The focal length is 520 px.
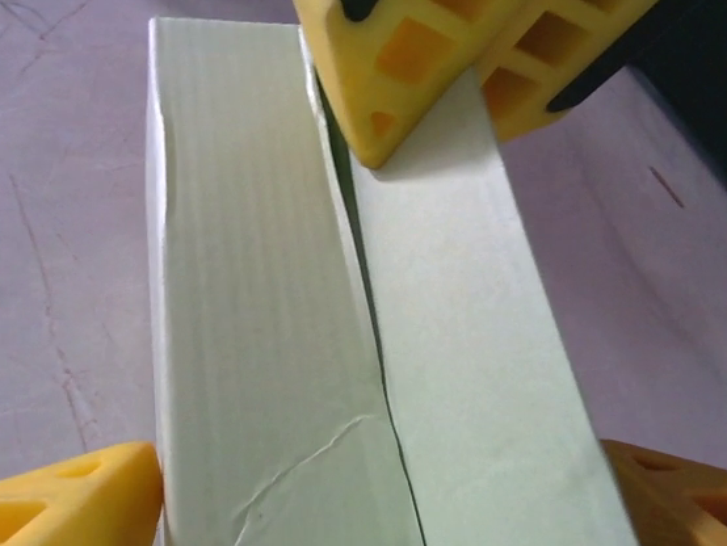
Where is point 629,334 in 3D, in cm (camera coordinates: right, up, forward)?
(15.8, -3.6, 30.5)

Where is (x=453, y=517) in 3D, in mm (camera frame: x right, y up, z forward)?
(14, -37, 78)

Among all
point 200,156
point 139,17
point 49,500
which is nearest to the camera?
point 49,500

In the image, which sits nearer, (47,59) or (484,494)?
(484,494)

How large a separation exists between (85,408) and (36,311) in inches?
1.53

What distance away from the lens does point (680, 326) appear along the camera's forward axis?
33.0 cm

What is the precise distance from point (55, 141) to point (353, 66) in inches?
7.03

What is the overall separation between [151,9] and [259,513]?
0.266 meters

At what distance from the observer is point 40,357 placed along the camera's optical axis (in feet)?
0.563

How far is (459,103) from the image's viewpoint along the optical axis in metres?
0.085

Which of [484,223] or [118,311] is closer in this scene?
[484,223]

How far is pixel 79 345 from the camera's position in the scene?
0.178 metres

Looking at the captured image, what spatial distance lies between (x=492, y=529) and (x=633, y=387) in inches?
10.04

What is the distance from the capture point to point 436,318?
8.4 centimetres

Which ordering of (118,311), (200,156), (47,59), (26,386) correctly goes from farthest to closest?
(47,59)
(118,311)
(26,386)
(200,156)

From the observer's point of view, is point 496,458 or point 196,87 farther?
point 196,87

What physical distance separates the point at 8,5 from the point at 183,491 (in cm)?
24.9

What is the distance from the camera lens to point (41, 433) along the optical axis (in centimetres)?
16.2

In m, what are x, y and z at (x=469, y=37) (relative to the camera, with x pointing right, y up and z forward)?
(0.016, 0.036, 0.079)

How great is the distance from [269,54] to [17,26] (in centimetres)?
17.4

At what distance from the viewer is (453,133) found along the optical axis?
85mm

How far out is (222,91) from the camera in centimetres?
11.4

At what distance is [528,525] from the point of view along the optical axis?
0.065 metres
